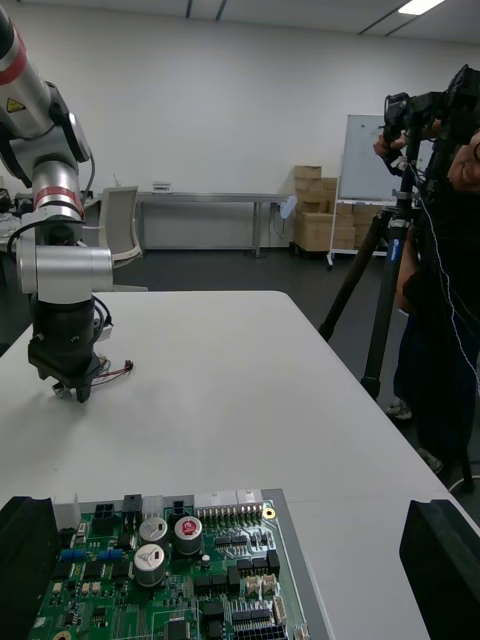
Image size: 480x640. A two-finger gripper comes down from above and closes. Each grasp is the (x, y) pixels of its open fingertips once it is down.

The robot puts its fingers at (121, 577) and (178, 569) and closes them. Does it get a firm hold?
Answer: Yes

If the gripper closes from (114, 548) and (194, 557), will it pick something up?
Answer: No

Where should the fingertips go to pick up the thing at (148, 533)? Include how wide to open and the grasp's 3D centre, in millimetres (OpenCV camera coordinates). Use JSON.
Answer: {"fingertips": [[146, 514], [151, 610]], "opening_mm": 66, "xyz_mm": [-54, 149, 246]}

